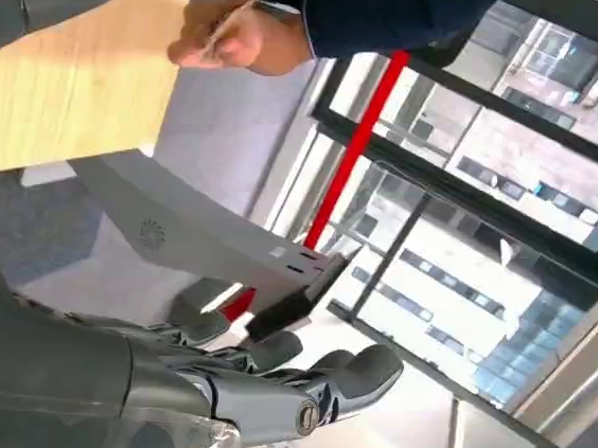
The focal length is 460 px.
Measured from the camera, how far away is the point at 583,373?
12.002 ft

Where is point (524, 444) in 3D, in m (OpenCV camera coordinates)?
(1.705, 1.675, 3.522)

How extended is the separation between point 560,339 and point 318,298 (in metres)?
3.38

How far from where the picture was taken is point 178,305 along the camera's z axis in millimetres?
3210

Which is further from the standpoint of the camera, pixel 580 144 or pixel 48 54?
pixel 580 144

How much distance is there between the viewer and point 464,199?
3.24 m

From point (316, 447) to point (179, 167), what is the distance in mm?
2101

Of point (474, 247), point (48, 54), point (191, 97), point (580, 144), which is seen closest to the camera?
point (48, 54)

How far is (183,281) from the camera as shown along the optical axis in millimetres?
3158

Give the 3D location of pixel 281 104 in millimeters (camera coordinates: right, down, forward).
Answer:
(-118, -784, 3008)

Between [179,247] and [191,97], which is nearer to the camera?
[179,247]

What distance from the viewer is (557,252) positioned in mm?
3047

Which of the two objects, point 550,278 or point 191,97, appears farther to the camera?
point 550,278

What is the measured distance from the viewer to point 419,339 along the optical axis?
4039 millimetres

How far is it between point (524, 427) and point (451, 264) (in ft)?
4.53

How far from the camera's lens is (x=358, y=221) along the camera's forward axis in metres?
4.07

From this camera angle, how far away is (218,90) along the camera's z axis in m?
2.23

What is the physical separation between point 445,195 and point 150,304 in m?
2.14

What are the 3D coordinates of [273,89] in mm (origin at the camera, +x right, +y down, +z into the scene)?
(-160, -814, 2776)

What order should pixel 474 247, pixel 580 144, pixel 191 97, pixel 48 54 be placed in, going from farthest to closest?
pixel 474 247 > pixel 580 144 > pixel 191 97 > pixel 48 54

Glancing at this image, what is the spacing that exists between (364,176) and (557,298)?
1.79 metres

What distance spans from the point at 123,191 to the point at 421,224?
2977 mm

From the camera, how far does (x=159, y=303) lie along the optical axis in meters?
2.98
